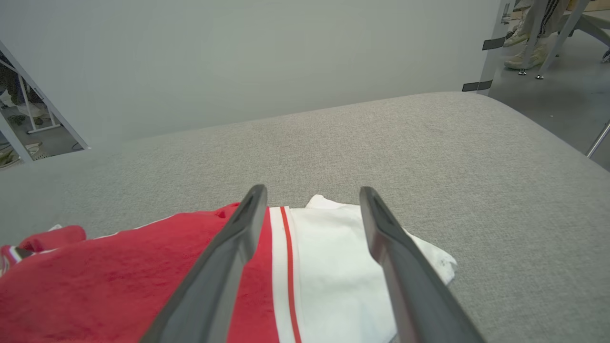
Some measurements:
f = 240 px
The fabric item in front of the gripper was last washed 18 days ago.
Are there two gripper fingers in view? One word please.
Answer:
Yes
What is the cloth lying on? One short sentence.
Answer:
The cloth is lying on a grey, carpet-like surface.
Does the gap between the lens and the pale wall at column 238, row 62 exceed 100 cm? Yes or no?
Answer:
no
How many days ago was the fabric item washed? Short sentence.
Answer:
It was last washed 18 days ago.
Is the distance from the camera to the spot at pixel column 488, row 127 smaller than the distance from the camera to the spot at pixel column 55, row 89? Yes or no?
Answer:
yes
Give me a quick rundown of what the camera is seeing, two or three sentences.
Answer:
A red and white cloth lies on a grey, carpet-like surface, with two dark gripper fingers in front of it. A plain pale panel stands behind the surface. Parts of metal legs and a person's feet show in the background at the upper right.
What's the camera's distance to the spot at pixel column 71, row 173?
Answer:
about 36 cm
